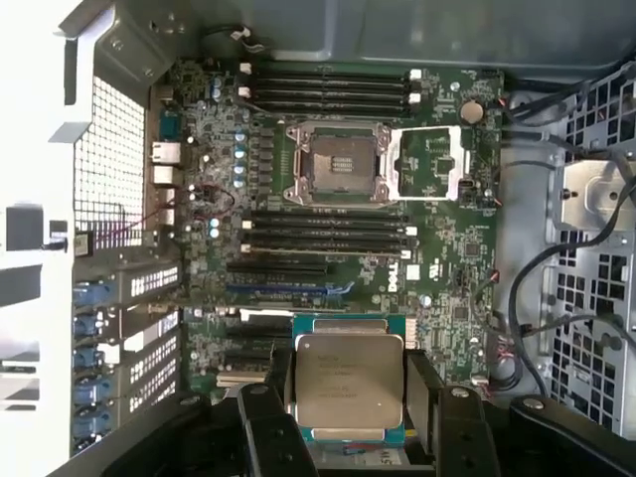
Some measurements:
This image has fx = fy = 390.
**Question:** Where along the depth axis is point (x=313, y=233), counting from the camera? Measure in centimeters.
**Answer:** 35.5

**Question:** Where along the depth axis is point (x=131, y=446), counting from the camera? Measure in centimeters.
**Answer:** 8.4

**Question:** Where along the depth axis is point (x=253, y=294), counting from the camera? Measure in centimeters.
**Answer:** 35.7

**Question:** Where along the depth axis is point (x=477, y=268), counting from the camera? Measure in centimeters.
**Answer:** 36.1

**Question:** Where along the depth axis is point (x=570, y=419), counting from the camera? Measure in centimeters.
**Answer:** 9.9

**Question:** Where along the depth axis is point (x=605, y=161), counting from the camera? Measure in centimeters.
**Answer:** 27.4

